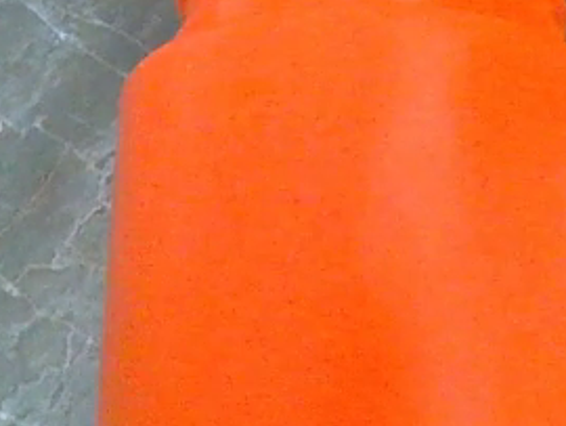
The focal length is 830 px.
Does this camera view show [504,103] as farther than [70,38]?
No

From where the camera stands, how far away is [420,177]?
6.2 cm

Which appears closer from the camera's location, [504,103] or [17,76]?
[504,103]

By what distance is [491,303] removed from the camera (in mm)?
62

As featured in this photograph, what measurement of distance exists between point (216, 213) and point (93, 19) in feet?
0.292

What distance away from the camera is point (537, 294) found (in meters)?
0.063

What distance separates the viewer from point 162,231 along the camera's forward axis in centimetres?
6.7

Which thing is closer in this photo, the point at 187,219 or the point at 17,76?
the point at 187,219

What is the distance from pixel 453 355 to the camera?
60 millimetres

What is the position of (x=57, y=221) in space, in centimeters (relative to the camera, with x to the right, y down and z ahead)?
(-3.5, 0.1, 13.5)

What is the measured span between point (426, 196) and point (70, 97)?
0.301ft

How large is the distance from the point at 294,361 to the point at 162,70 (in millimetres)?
28

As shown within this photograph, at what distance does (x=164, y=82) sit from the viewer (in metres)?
0.071

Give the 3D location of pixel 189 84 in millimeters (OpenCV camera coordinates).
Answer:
(-7, -10, 69)

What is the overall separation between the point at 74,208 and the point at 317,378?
0.277 ft

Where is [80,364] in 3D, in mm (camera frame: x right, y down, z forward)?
(-31, 23, 130)

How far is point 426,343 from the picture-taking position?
0.060m

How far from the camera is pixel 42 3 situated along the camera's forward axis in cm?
14.3

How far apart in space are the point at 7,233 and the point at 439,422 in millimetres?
93

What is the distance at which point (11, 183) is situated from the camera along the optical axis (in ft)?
0.445
